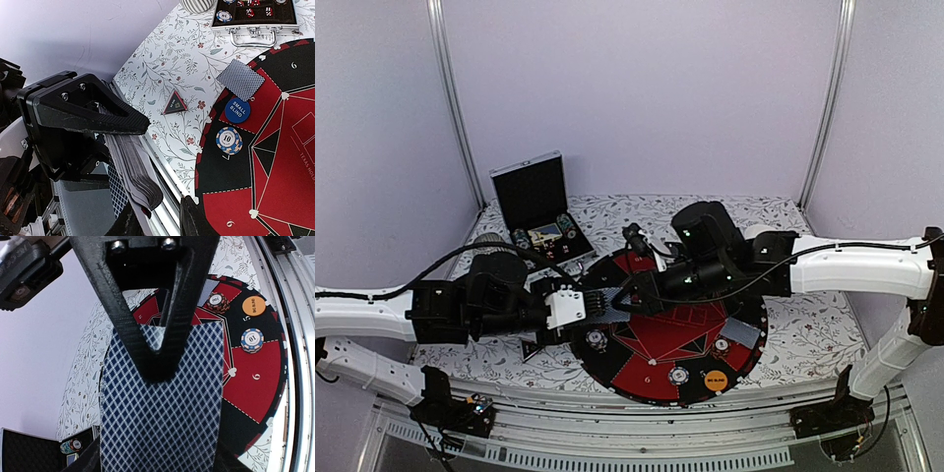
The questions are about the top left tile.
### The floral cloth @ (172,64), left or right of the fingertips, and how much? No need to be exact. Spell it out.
right thirty-seven millimetres

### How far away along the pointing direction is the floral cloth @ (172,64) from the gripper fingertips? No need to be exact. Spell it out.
three hundred seventy-eight millimetres

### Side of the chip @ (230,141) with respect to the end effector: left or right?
right

